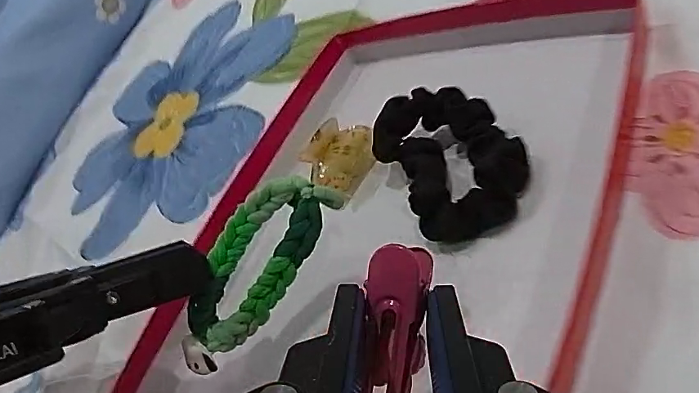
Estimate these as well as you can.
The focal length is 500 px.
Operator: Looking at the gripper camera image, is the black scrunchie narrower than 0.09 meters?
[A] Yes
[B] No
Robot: A
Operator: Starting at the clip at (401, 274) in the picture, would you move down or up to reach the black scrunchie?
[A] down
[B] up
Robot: B
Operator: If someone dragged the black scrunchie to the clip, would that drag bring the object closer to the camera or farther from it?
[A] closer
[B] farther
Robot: A
